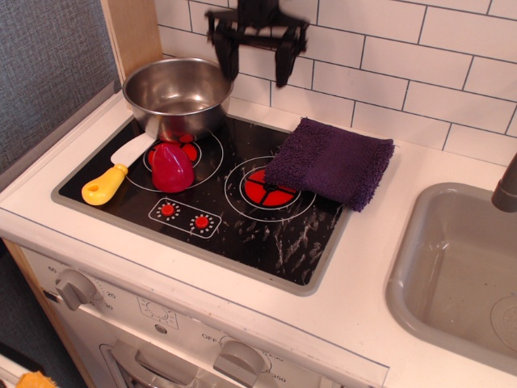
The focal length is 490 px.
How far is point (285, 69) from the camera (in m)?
0.49
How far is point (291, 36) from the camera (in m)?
0.47
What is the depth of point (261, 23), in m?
0.47
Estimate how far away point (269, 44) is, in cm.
48.5
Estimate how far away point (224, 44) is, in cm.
48.8
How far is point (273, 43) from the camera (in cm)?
48.3
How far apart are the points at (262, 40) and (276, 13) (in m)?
0.03
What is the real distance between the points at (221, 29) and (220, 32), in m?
0.003
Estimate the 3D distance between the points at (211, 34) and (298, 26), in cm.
9.1
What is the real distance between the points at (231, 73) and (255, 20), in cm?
7.0
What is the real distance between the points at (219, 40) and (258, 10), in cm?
5.2
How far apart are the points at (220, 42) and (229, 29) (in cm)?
2.2
